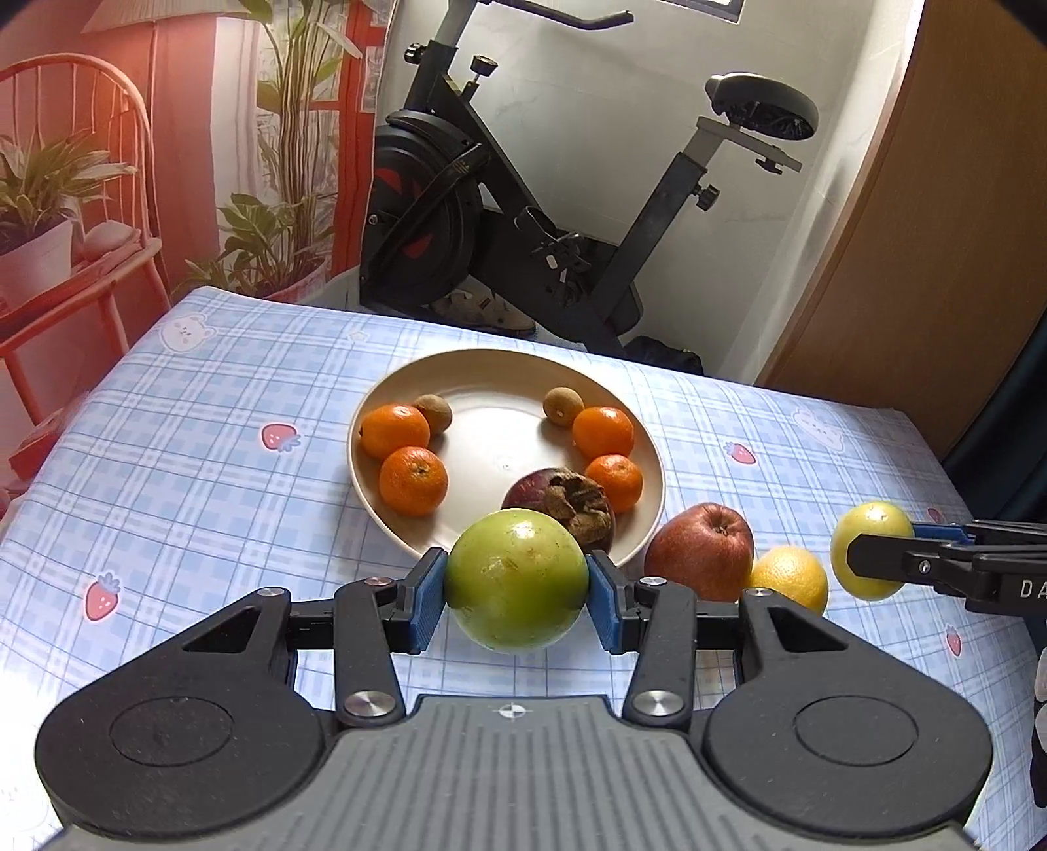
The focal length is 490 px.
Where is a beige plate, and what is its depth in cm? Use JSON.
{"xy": [499, 438], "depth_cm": 32.3}
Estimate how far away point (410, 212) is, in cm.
101.2
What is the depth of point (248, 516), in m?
0.249
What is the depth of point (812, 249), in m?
0.621
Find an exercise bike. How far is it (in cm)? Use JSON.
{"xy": [430, 232], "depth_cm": 104.8}
